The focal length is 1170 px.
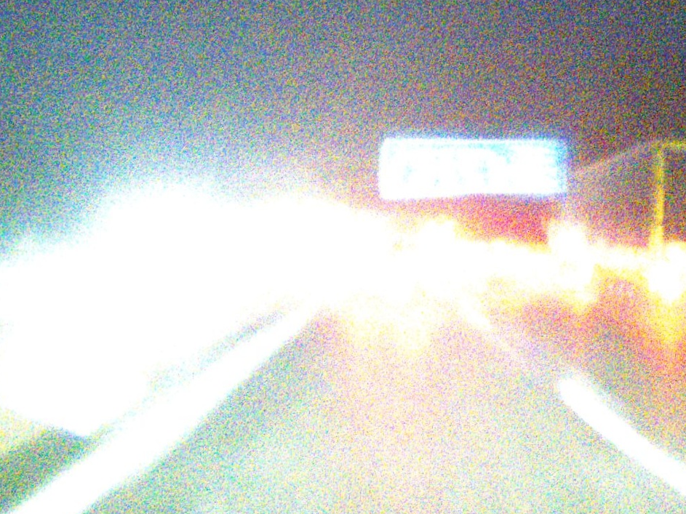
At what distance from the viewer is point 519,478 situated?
25.9 ft

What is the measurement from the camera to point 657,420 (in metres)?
9.77

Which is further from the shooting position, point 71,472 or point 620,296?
point 620,296

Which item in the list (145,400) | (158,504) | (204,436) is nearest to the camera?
(158,504)

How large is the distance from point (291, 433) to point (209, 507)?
2.62m

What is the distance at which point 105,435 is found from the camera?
9405 mm

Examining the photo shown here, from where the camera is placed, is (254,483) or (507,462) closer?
(254,483)

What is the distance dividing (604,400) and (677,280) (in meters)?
14.7

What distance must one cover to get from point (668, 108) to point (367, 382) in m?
14.7

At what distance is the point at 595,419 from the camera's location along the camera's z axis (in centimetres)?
1060

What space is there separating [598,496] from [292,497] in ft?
6.23

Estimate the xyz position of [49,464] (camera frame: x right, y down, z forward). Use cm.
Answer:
(-204, 138, 838)

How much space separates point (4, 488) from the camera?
24.5ft

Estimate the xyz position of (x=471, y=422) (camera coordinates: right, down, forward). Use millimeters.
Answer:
(1151, 1412, 10475)

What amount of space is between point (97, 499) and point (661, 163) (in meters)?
20.5

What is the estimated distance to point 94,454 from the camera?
8.21m

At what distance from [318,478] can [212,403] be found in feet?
13.8

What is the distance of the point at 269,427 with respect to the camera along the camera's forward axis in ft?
32.5

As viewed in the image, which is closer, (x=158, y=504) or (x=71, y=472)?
(x=158, y=504)

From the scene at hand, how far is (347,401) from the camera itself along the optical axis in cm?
1156

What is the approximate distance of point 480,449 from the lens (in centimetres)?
882

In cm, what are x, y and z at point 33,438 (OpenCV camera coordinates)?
(-237, 133, 926)

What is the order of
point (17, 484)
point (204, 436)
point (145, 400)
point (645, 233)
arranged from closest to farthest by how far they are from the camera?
point (17, 484), point (204, 436), point (145, 400), point (645, 233)
